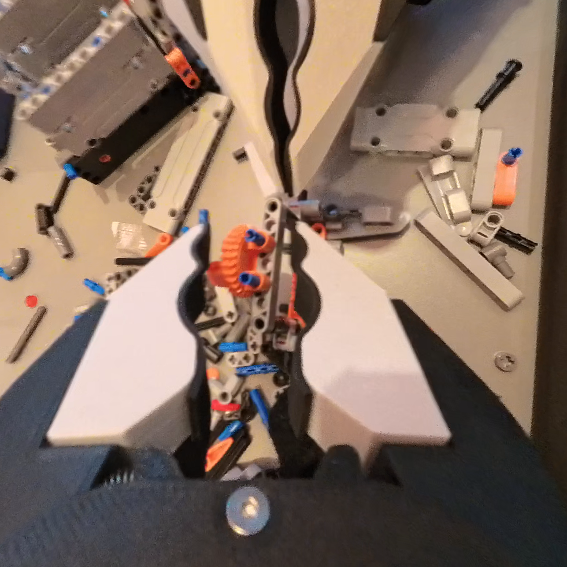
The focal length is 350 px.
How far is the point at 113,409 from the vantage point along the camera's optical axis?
0.065 metres

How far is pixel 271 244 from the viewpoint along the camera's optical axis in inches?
5.49

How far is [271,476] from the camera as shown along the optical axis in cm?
18.0

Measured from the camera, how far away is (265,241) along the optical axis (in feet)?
0.445

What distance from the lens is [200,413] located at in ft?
0.609

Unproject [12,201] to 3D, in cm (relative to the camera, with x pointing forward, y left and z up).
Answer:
(24.1, 20.2, 6.1)

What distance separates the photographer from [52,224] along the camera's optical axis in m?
0.228

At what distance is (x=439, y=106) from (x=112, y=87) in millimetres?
165

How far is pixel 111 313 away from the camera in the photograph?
8.5 cm

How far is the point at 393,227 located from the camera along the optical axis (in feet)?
0.589

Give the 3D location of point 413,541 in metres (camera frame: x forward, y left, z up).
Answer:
(0.050, -0.016, -0.033)

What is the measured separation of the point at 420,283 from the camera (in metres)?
0.177

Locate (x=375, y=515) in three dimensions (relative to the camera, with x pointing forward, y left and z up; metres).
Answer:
(0.052, -0.012, -0.031)
